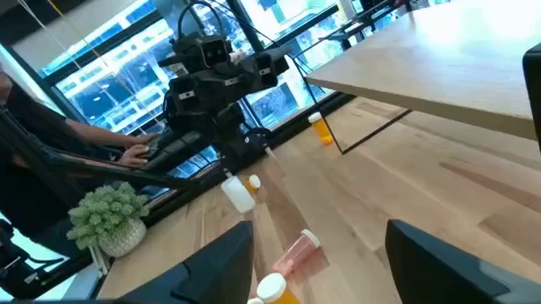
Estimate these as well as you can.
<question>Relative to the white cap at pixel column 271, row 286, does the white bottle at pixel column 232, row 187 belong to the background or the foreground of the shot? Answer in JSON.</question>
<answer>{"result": "the background"}</answer>
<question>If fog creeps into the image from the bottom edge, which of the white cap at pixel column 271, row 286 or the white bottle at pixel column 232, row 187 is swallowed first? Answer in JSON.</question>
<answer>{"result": "the white cap"}</answer>
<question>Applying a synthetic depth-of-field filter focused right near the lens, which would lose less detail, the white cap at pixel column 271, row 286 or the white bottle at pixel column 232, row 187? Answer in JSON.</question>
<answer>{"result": "the white cap"}</answer>
